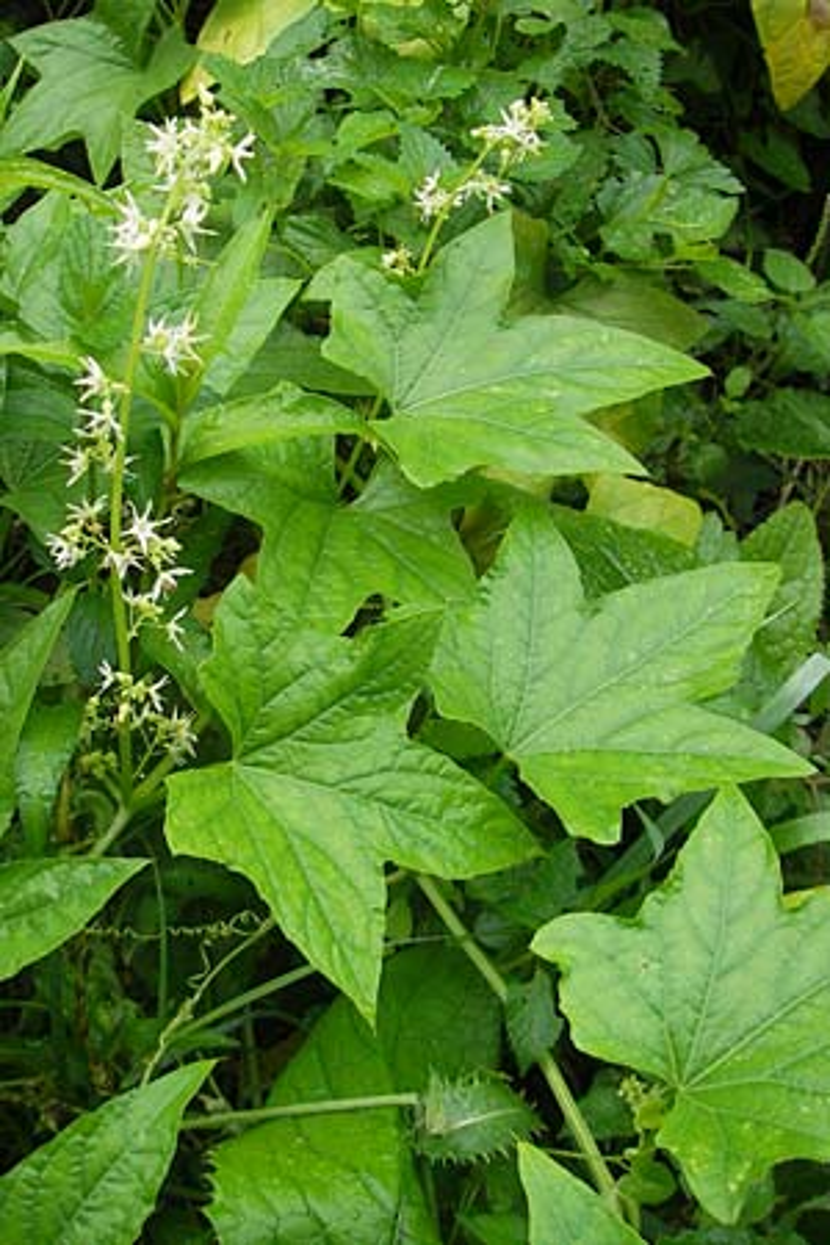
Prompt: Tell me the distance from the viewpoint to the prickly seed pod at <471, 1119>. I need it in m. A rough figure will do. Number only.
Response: 0.60

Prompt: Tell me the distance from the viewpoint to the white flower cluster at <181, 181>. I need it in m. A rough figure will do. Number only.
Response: 0.56

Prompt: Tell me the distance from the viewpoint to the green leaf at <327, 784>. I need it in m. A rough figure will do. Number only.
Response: 0.57

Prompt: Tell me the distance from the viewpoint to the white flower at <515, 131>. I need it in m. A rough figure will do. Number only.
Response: 0.66

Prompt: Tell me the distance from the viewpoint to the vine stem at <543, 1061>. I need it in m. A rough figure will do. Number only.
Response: 0.62

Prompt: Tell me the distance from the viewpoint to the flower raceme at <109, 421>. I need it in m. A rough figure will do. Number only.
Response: 0.56

